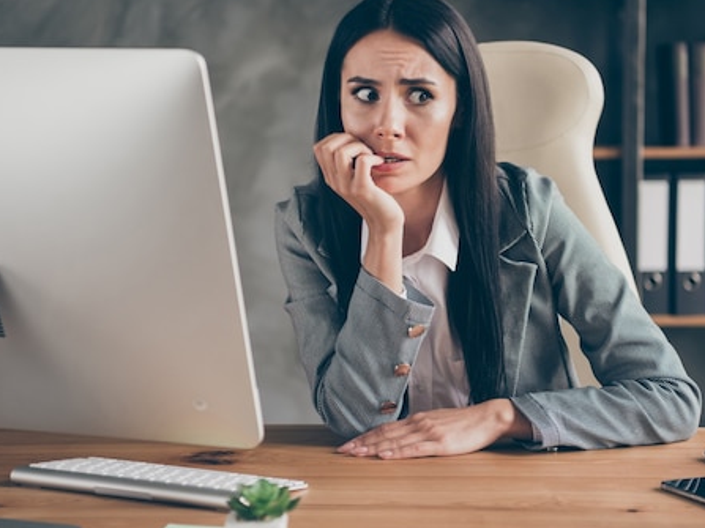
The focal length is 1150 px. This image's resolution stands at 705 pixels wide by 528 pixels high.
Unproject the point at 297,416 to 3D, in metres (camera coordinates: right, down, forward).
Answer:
(-0.16, 0.44, 3.30)

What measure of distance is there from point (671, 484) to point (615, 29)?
2180 mm

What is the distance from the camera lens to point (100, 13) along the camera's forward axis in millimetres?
3252

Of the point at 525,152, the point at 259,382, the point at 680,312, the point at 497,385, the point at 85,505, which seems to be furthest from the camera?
the point at 259,382

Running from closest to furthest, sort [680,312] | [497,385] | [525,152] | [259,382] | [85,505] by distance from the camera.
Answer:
[85,505] → [497,385] → [525,152] → [680,312] → [259,382]

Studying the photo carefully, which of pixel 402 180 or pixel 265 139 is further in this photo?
pixel 265 139

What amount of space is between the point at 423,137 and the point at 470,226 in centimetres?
14

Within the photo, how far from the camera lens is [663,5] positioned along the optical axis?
10.0 feet

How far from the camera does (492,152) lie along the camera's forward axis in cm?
163

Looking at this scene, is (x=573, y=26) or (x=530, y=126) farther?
(x=573, y=26)

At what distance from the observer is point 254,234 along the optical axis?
3280 mm

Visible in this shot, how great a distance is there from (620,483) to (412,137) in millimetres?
618

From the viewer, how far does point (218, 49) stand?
10.6 feet

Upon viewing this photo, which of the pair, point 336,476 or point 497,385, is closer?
point 336,476

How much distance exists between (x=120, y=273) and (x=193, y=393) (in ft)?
0.47

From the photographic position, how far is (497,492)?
110cm

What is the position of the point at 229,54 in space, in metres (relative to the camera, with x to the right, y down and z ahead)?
(-0.34, -0.59, 3.23)

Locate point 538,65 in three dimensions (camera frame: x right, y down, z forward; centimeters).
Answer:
(31, -33, 187)

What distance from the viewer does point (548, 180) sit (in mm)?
1644

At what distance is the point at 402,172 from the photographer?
5.17 ft

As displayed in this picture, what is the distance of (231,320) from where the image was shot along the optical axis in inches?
38.4

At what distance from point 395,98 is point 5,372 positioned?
28.3 inches

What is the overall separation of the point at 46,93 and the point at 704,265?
7.06ft
